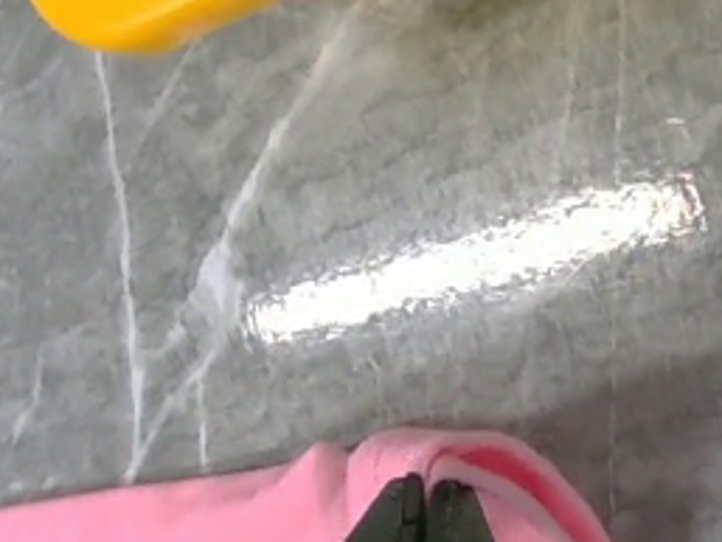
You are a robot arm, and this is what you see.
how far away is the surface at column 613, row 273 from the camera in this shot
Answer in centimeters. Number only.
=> 20.0
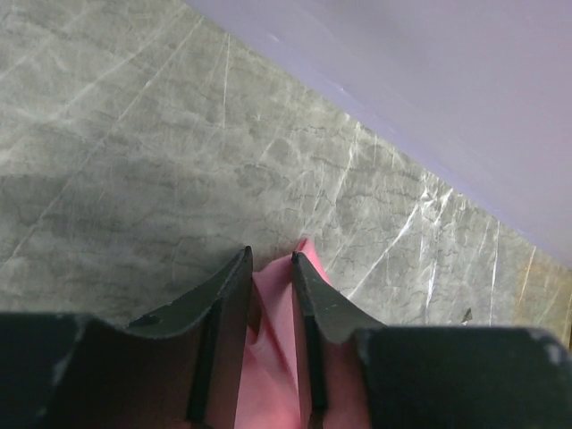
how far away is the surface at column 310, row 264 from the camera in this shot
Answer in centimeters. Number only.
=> 12.3
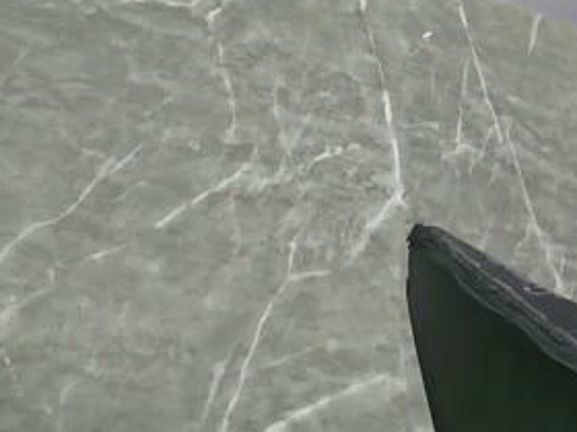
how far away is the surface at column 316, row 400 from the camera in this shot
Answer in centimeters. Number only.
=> 45.2
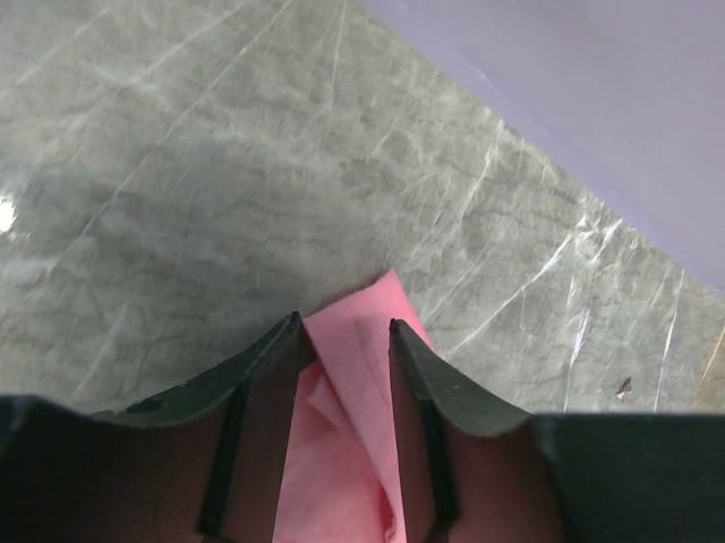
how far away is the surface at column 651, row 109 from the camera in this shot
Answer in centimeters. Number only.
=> 17.0
